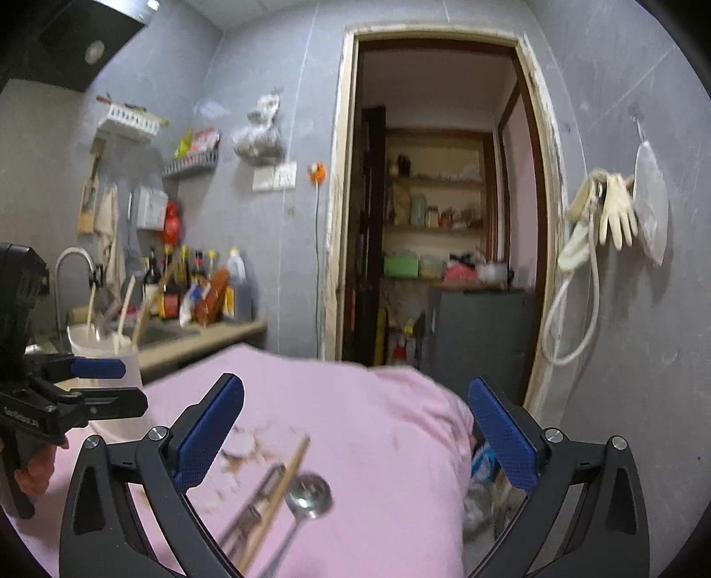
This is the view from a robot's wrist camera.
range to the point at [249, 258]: 905 millimetres.
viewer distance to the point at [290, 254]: 866 millimetres.
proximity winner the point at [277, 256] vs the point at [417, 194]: The point at [277, 256].
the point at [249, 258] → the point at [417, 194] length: 1558 millimetres.
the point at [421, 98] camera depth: 1666 millimetres.
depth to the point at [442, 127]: 1769 millimetres.
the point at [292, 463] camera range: 256 millimetres.
